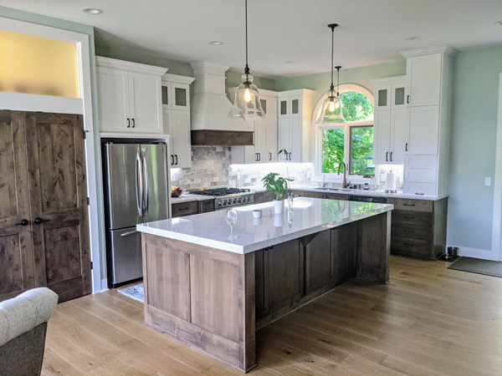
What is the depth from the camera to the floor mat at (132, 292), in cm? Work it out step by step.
Edges: (117, 291), (143, 291)
Actual span across the line of sight ≈ 29.0 cm
Apparent span = 143 - 117 = 26 px
Focal length ≈ 400 px
Distance from the camera = focal length · actual span / apparent span = 400 · 29.0 / 26 = 446.2 cm
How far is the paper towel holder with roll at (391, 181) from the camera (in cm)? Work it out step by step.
Edges: (391, 169), (391, 193)
Actual span across the line of sight ≈ 35.0 cm
Apparent span = 193 - 169 = 24 px
Distance from the camera = focal length · actual span / apparent span = 400 · 35.0 / 24 = 583.3 cm
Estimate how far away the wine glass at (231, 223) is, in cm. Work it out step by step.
Edges: (231, 208), (231, 239)
Actual span across the line of sight ≈ 23.9 cm
Apparent span = 239 - 208 = 31 px
Distance from the camera = focal length · actual span / apparent span = 400 · 23.9 / 31 = 308.4 cm
